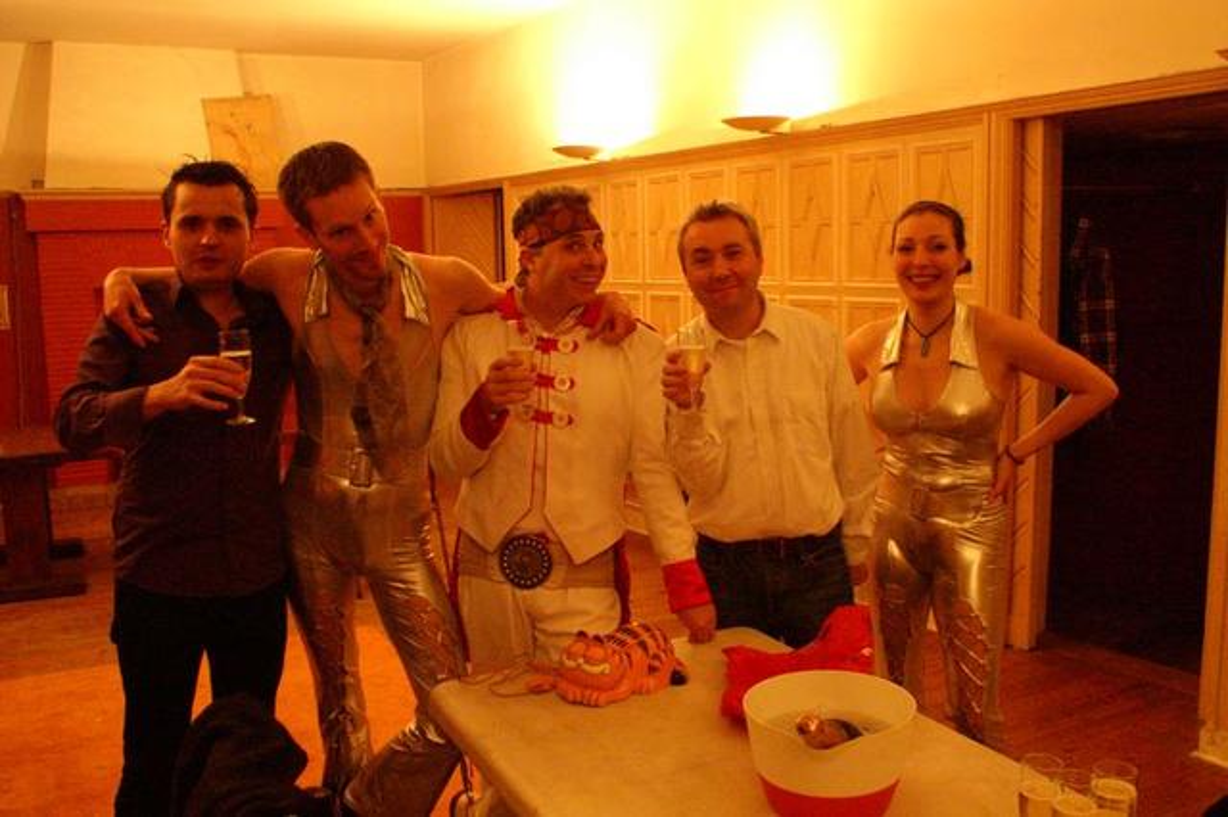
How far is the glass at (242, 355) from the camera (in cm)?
205.0
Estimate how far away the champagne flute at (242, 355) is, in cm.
205.0
